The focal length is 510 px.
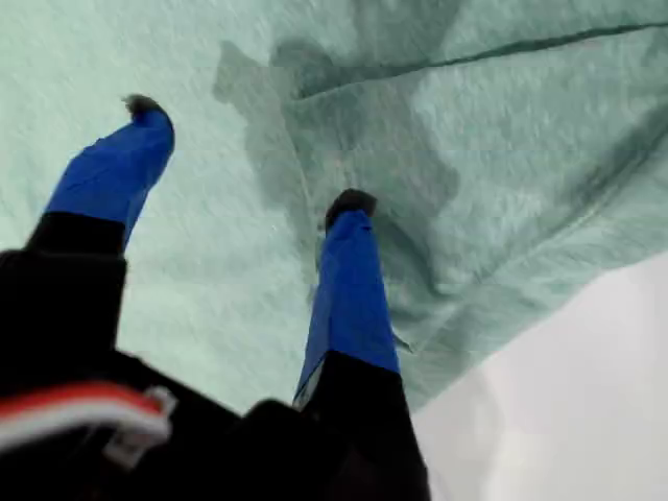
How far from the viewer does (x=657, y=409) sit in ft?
0.724

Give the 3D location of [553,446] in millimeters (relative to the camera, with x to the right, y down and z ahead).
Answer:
(106, 93, 247)

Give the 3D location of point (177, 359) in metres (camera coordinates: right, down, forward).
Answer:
(-0.092, 0.066, 0.310)

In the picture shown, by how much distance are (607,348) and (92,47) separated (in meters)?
0.262

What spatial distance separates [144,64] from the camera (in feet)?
0.748

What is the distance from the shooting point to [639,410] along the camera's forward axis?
224 millimetres

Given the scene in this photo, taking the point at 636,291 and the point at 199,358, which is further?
the point at 199,358

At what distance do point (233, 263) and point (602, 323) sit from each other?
0.172 metres

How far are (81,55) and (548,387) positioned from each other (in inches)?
10.37

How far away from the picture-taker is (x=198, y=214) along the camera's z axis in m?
0.254

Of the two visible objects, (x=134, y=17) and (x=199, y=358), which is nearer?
(x=134, y=17)

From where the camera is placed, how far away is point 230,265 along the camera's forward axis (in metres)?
0.266

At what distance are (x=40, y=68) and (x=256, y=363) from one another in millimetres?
187

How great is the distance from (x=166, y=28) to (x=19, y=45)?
0.089 m

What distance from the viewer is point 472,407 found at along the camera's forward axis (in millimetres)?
251

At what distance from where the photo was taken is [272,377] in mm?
290

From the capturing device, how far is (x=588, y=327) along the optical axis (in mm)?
216

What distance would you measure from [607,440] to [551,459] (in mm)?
29

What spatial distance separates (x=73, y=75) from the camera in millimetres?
247

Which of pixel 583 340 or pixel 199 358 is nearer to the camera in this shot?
pixel 583 340

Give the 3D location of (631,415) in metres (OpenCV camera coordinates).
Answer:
(0.132, 0.072, 0.226)
